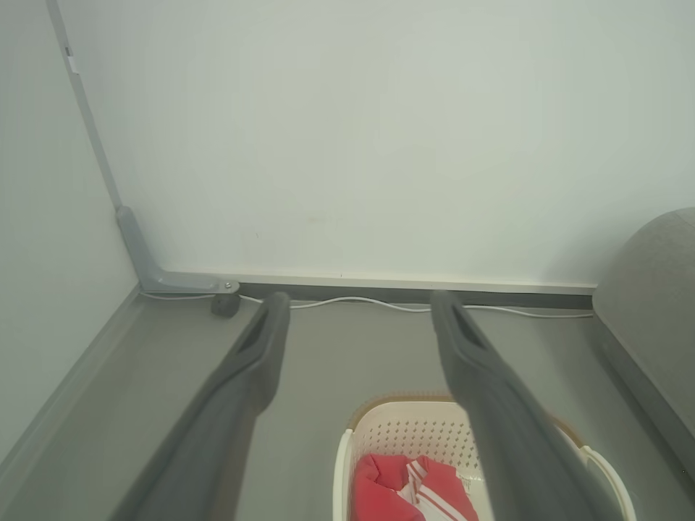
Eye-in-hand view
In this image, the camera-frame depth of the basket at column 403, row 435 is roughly 48.2 centimeters.
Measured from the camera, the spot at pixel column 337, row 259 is 78.5 centimeters away.
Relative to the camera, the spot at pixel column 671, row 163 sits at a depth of 61.6 centimeters.
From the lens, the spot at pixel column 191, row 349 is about 70.9 centimeters away.
